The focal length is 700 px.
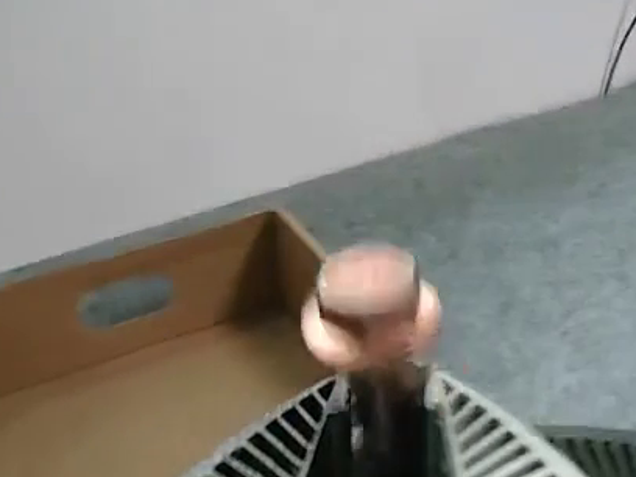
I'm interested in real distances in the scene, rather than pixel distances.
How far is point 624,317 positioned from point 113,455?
12.03 inches

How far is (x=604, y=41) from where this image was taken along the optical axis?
2.136 feet

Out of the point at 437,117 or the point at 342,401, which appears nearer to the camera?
the point at 342,401

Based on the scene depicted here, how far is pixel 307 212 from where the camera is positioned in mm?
552

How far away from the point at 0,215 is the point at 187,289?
164 millimetres

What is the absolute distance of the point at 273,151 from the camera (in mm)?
554

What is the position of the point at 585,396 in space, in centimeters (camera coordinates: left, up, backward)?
(-14.5, -8.5, -36.5)

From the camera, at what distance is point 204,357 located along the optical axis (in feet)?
1.340

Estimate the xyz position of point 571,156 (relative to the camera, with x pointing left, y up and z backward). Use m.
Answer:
(-0.227, 0.074, -0.620)

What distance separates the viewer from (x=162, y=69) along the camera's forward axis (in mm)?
489

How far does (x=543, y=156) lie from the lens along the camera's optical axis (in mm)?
622

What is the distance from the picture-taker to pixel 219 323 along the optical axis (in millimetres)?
431

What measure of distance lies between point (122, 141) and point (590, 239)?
33.8 cm

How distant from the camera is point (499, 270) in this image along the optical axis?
0.472 meters

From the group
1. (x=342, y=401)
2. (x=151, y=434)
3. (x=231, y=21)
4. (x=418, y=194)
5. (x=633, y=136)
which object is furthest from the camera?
(x=633, y=136)

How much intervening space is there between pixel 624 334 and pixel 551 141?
28.6 centimetres

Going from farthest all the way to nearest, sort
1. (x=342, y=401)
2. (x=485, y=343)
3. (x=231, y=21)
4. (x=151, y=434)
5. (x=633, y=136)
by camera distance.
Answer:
(x=633, y=136)
(x=231, y=21)
(x=485, y=343)
(x=151, y=434)
(x=342, y=401)

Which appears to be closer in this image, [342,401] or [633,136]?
[342,401]

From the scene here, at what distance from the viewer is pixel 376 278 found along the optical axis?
0.345 ft

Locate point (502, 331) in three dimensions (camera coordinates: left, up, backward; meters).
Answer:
(-0.112, -0.056, -0.416)

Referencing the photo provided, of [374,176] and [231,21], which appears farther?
[374,176]

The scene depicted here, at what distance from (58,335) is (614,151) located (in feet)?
1.609

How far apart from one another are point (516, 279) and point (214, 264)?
20.0cm
